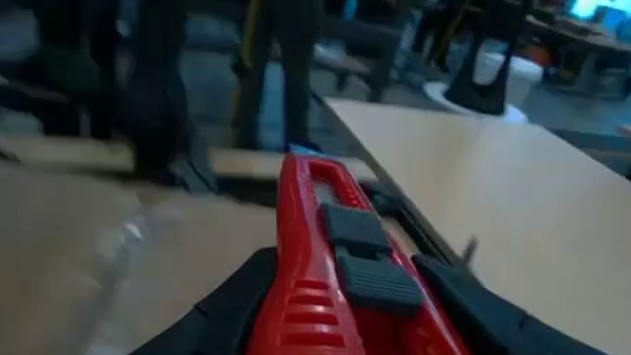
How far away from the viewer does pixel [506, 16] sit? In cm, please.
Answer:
About 175 cm
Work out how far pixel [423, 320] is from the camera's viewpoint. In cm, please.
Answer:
About 8 cm
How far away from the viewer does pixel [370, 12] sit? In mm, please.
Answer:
About 3031 mm
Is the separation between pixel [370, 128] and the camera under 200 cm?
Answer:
Yes
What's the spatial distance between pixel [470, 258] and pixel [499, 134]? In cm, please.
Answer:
About 83 cm
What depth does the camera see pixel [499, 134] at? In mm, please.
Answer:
About 1392 mm
